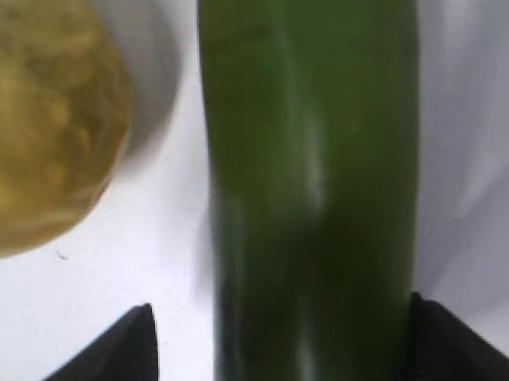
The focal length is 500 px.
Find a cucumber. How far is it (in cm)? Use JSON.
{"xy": [309, 205], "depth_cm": 8.7}
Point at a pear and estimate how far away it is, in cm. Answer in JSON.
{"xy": [27, 123], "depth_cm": 8.9}
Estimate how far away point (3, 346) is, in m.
0.168
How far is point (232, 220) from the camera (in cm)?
9.6
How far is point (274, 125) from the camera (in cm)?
8.5
